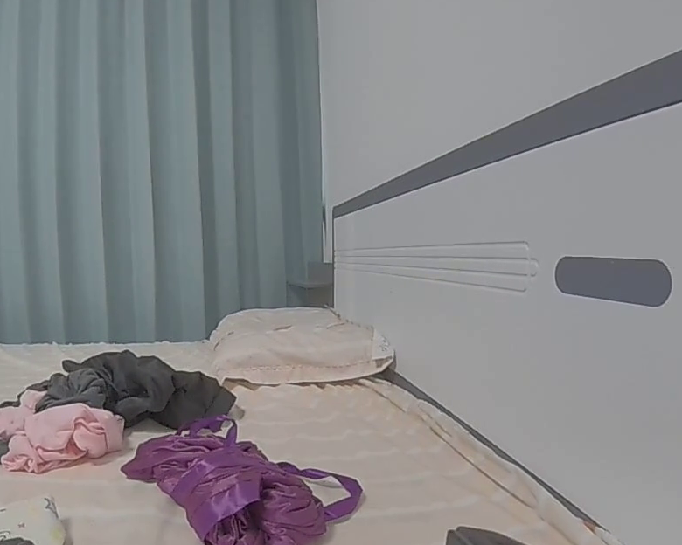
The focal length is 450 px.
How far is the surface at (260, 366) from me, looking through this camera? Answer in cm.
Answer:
97.9 centimetres.
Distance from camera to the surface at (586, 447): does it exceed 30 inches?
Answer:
Nope.
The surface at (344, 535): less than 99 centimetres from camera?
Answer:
Yep.
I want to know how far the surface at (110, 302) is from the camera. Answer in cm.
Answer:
170.8 centimetres.
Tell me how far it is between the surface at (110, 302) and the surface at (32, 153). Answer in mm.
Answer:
741 millimetres.
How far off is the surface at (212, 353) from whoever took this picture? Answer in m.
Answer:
1.262 metres.
